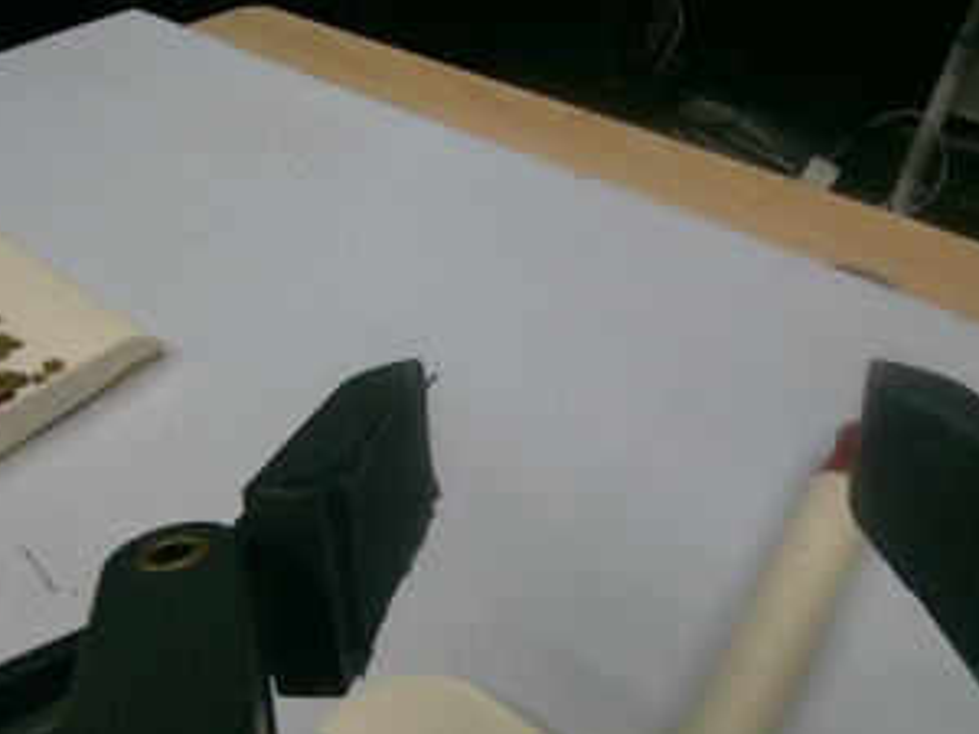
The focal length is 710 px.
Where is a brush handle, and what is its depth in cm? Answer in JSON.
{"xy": [758, 673], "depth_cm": 18.5}
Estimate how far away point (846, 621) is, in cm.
21.3
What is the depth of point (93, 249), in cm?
32.3
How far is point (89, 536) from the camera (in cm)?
22.3
